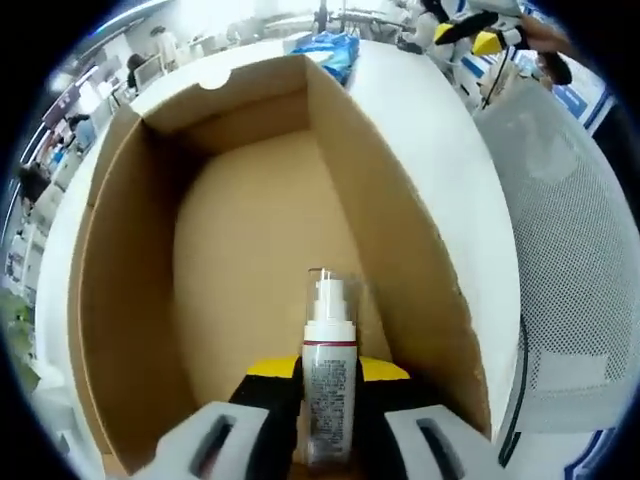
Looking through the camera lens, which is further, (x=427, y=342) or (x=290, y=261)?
(x=290, y=261)

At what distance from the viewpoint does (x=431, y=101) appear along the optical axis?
0.228m

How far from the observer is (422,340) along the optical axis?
7.4cm

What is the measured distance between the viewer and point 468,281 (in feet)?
0.460

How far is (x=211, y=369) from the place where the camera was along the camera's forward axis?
116 millimetres

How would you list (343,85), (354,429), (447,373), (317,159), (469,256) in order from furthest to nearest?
(343,85), (317,159), (469,256), (354,429), (447,373)

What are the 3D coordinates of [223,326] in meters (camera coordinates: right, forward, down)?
(-0.072, 0.127, 0.046)

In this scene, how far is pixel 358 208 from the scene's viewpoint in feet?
0.378

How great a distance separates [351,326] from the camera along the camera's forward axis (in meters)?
0.107

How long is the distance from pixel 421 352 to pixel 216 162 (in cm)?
22.6

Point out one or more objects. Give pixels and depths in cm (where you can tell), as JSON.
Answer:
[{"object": "white pump bottle", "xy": [329, 380], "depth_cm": 9.1}, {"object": "open box", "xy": [130, 300]}]

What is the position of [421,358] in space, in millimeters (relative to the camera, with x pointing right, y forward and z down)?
(40, 78, 43)

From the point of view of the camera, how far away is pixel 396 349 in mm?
108

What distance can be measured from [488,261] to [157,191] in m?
0.292

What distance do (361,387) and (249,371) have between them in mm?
51

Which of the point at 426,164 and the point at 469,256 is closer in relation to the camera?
the point at 469,256

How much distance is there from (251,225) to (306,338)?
0.305ft

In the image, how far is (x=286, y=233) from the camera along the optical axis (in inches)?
5.80
